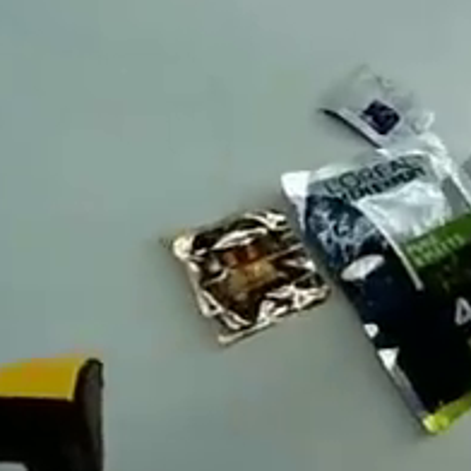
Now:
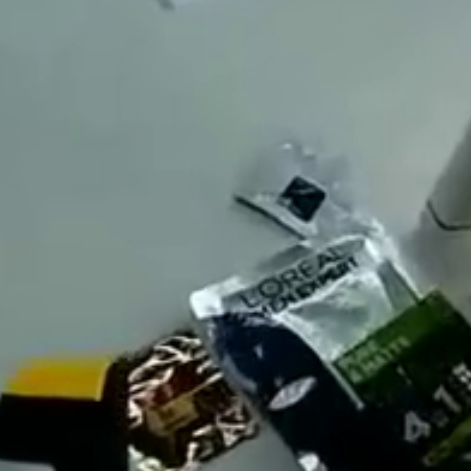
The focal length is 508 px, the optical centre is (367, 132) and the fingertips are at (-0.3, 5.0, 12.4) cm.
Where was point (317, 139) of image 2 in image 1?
[391, 78]
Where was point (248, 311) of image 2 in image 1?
[330, 196]
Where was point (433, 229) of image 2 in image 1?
out of view
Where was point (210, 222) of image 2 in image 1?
[294, 127]
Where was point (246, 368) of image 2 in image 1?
[325, 241]
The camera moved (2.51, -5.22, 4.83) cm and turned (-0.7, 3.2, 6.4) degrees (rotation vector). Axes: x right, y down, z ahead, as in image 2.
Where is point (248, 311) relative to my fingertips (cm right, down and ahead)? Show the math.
Same point in image 1: (330, 196)
Lens distortion: too large to triangulate
Depth by eye ≈ 23.3 cm
Right of the camera ≈ -5.8 cm
Down from the camera ≈ 8.7 cm
Offset = (right, down, depth) - fingertips = (-5.8, 8.7, 23.3) - (-0.3, 5.0, 12.4) = (-5.5, 3.7, 10.9) cm
Between the fingers? no
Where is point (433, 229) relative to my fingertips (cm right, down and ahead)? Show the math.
Same point in image 1: out of view, so can't triangulate
Depth by eye ≈ 27.0 cm
Right of the camera = (x - centre x) × depth / focal length = (433 - 367) × 27.0 / 508 = 3.5 cm
Down from the camera = (y - centre y) × depth / focal length = (229 - 132) × 27.0 / 508 = 5.2 cm
Offset = (right, down, depth) - fingertips = (3.5, 5.2, 27.0) - (-0.3, 5.0, 12.4) = (3.8, 0.2, 14.6) cm
Between the fingers? no
